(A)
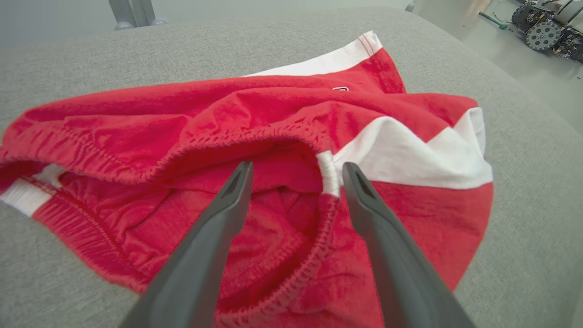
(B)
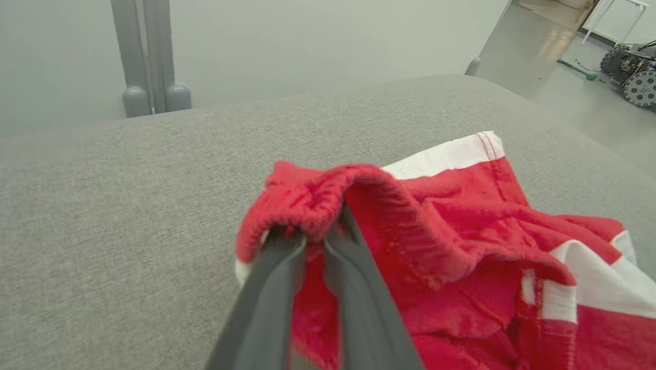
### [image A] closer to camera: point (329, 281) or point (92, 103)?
point (329, 281)

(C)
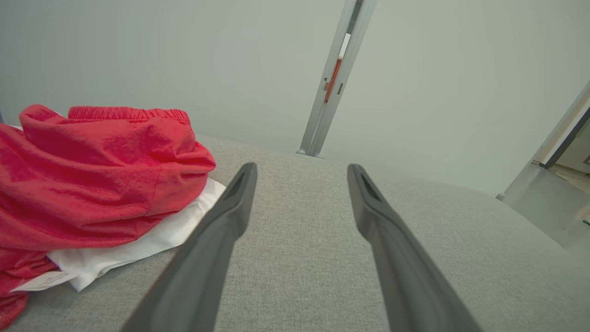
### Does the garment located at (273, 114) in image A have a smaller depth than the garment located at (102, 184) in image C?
yes

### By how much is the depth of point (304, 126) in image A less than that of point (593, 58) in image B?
2.389 m

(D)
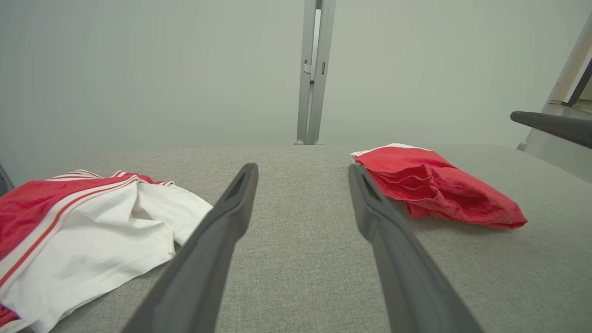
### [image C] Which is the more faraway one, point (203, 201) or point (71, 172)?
point (203, 201)

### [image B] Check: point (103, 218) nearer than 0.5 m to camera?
yes

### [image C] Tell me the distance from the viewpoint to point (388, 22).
roughly 0.645 m

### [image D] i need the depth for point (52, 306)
roughly 0.160 m

